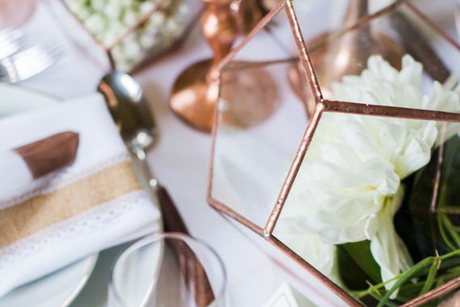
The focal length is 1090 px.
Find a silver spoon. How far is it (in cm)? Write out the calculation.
Location: (139, 136)
Edge pixels: (113, 71), (176, 232)
Apparent size = √((176 - 113)² + (232 - 71)²) = 173 px
True size ≈ 11.1 cm
Distance from the camera = focal length · true size / apparent size = 1090 · 11.1 / 173 = 69.9 cm
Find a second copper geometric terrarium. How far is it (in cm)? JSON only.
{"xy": [389, 142], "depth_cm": 54.4}
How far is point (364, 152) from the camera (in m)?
0.542
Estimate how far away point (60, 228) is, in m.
0.604
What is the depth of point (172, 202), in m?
0.660
